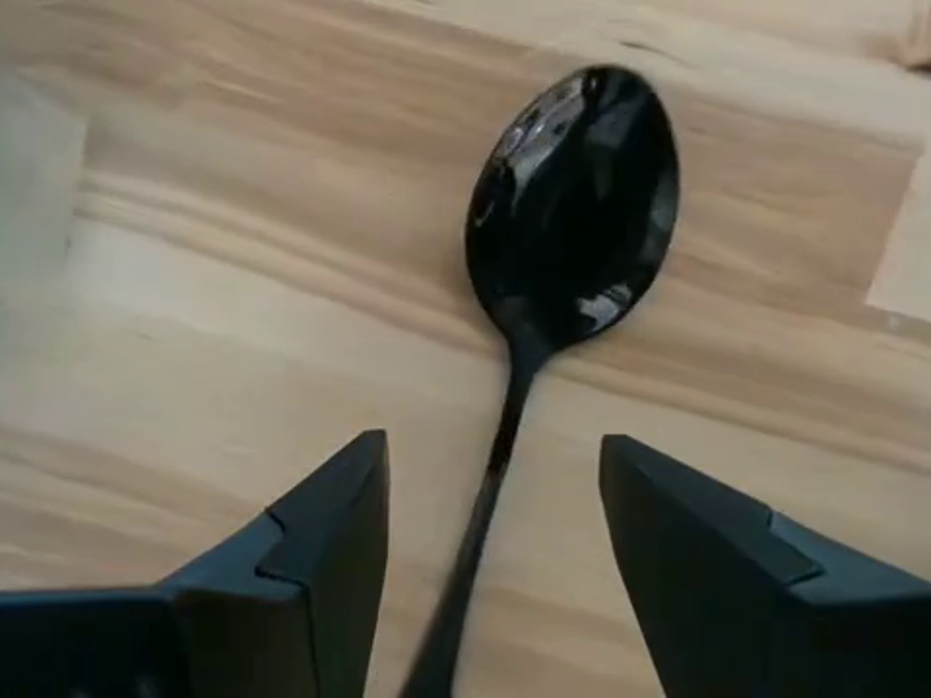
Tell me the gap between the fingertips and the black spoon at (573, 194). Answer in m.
roughly 0.052 m
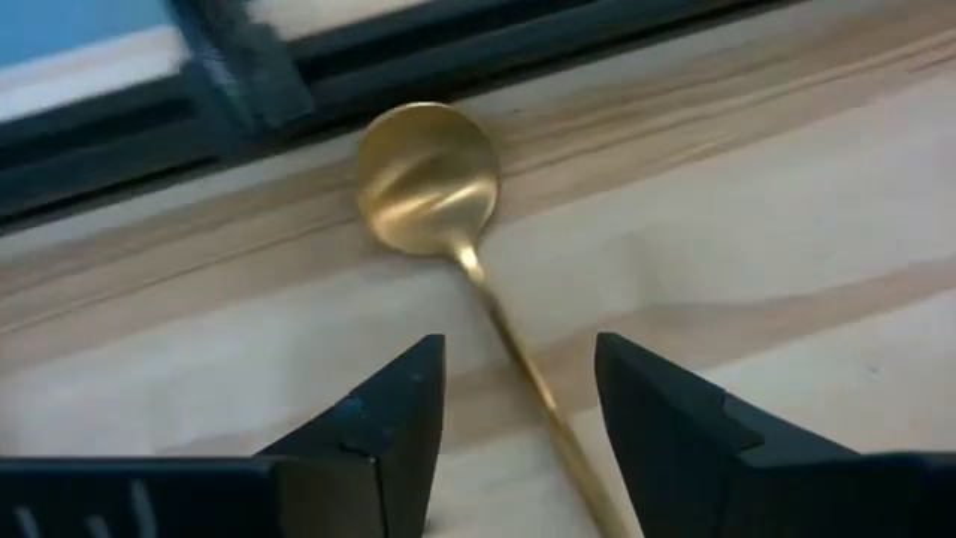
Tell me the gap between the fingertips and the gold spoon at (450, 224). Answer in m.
roughly 0.054 m
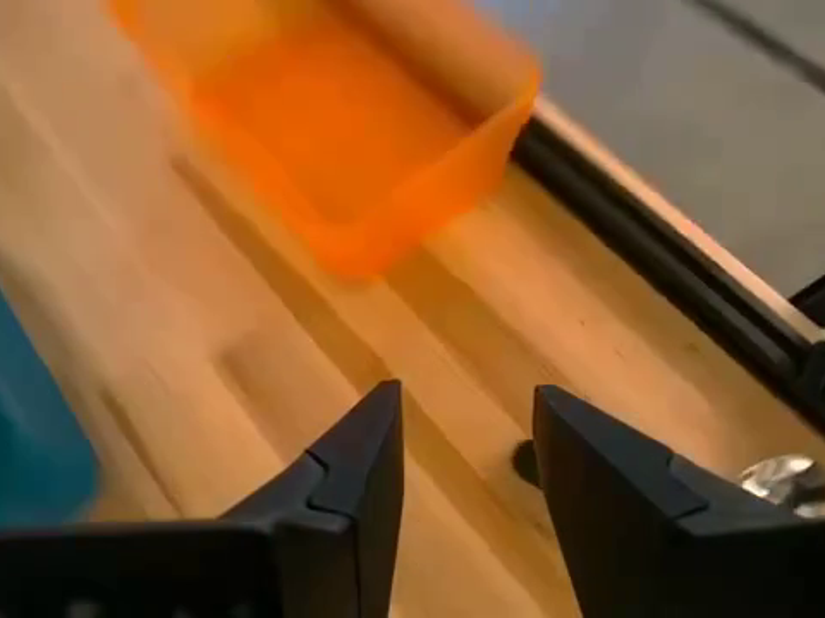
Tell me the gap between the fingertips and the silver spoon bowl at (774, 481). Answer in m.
roughly 0.192 m
